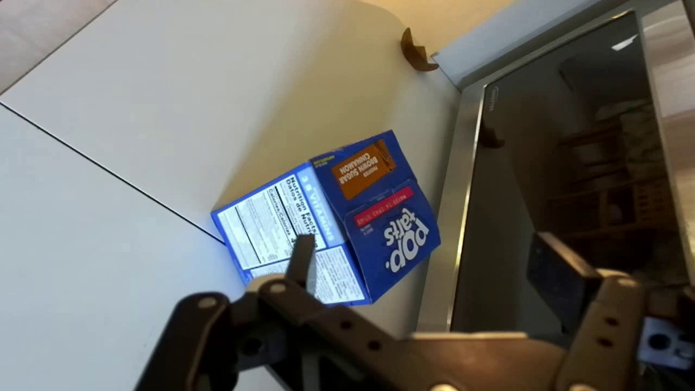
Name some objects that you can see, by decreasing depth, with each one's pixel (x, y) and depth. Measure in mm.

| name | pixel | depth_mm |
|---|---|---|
| brown curved object | [416, 55] | 571 |
| stainless steel microwave | [585, 137] | 400 |
| blue pop-tarts box | [366, 211] | 252 |

